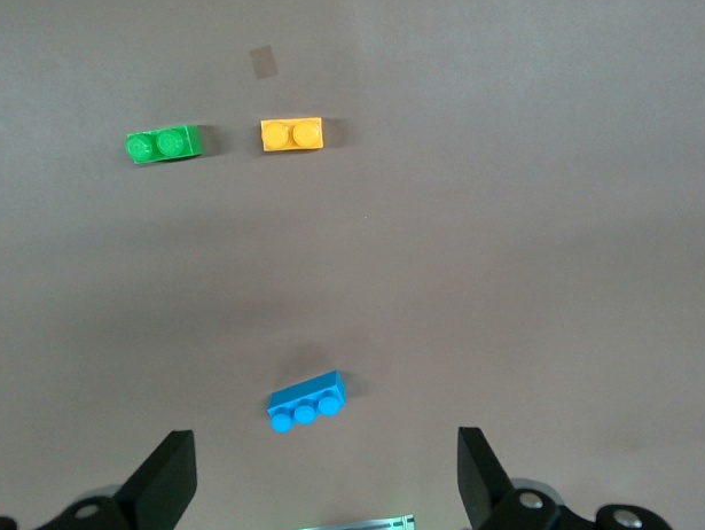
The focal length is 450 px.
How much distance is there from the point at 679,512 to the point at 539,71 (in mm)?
697

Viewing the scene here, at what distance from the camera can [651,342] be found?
59.0cm

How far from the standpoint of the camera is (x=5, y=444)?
60.3cm

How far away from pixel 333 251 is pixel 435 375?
0.219m

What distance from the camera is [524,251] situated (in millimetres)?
548

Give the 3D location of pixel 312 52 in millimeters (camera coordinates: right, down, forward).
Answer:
(-43, -229, 478)

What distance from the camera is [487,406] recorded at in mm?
612

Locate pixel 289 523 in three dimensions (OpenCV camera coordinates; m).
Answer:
(-0.095, 0.389, 0.662)

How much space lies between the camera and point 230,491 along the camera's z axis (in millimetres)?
640

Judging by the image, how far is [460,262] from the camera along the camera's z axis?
1.803ft

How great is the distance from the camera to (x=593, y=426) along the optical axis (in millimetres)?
628

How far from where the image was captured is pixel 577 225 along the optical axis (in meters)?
0.540

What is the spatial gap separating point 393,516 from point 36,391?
1.743ft

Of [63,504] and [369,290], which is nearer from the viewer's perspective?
[369,290]

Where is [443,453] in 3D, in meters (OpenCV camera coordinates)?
(0.130, 0.271, 0.633)

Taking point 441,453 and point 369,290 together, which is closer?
point 369,290

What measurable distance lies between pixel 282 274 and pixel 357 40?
278 millimetres

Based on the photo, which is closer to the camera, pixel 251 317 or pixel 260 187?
pixel 260 187

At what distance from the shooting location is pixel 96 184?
0.509 meters

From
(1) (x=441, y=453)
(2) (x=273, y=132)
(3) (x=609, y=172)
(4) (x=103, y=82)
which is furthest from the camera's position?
(1) (x=441, y=453)

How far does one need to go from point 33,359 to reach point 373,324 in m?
0.439

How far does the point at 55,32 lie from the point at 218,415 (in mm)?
485

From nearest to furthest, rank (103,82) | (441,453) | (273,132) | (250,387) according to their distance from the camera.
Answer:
(273,132), (103,82), (250,387), (441,453)
